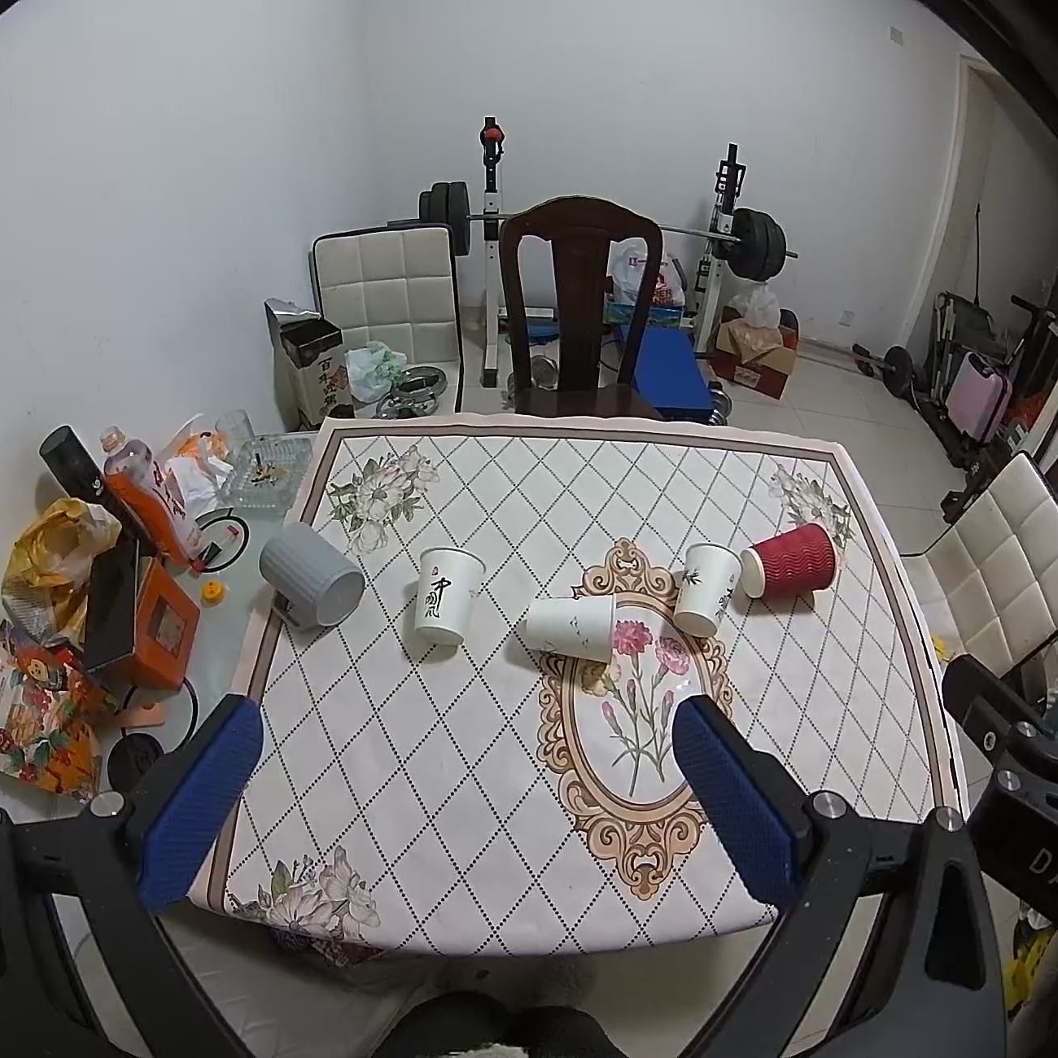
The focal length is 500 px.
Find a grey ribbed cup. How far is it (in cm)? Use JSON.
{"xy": [311, 587], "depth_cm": 50.8}
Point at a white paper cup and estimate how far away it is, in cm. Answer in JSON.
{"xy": [448, 594], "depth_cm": 51.0}
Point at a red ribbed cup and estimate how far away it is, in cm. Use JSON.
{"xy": [789, 561], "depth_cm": 49.3}
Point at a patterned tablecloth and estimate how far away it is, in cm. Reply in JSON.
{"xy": [461, 773], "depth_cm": 45.2}
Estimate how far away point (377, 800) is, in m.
0.44
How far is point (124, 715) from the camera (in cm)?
49.5
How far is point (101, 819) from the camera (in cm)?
6.2
